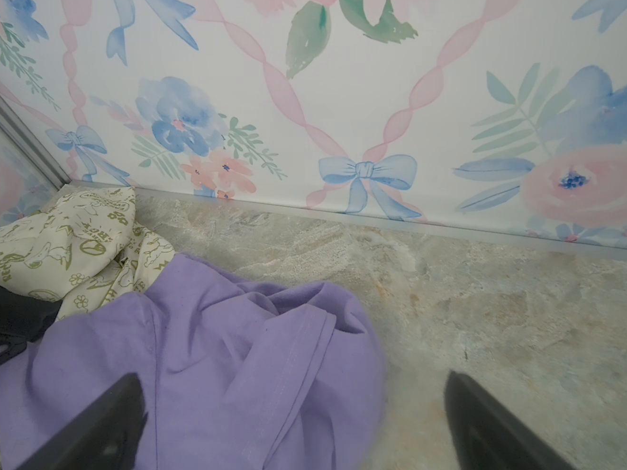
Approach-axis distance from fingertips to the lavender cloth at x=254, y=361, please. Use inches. 6.2 in
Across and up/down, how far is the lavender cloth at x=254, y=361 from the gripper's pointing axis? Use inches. Left by 1.5 in, down by 7.2 in
